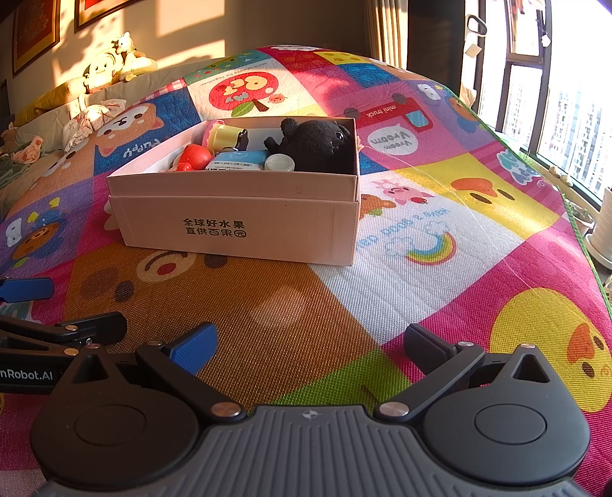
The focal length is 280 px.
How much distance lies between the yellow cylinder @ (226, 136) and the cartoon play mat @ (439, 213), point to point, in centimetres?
24.7 cm.

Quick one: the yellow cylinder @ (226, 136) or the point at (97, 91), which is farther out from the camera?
The point at (97, 91).

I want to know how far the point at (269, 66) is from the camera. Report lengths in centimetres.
48.3 cm.

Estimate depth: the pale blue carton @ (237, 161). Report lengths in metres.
0.247 m.

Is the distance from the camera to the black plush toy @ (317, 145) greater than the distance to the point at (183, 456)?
Yes.

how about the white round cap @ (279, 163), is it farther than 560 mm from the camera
No.

